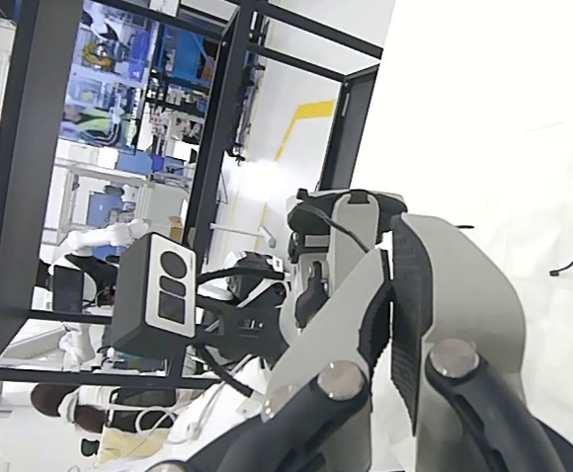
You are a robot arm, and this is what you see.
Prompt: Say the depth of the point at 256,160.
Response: 412.9 centimeters

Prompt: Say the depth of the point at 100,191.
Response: 429.3 centimeters

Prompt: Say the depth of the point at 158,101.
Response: 379.0 centimeters

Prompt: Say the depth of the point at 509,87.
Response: 35.9 centimeters

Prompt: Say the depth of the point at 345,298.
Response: 10.7 centimeters

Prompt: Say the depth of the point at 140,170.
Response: 413.4 centimeters

